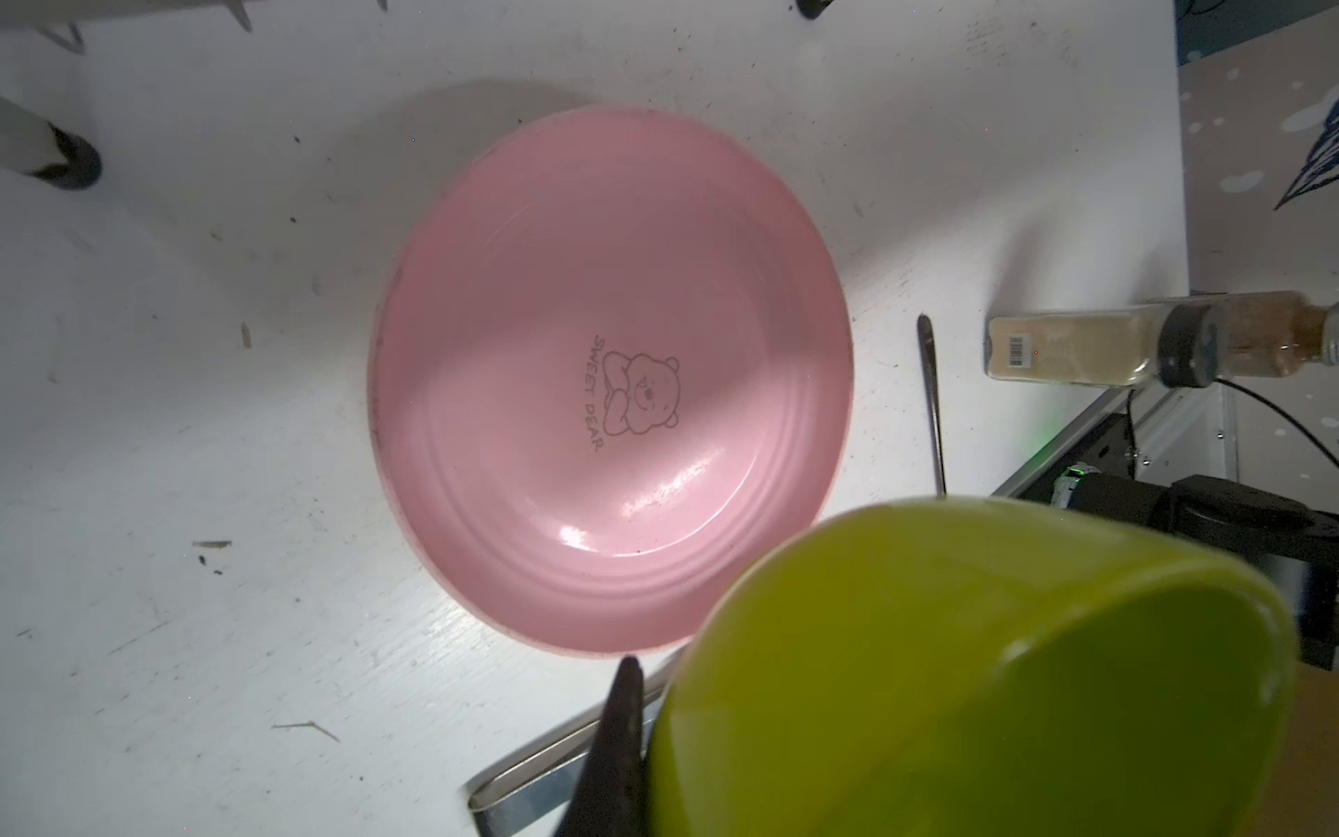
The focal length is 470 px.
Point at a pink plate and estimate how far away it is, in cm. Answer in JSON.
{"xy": [608, 378], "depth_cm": 20.0}
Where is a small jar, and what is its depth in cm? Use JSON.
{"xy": [1086, 347], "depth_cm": 28.6}
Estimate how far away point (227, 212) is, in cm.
16.3
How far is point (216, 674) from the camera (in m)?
0.177
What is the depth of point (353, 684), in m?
0.196
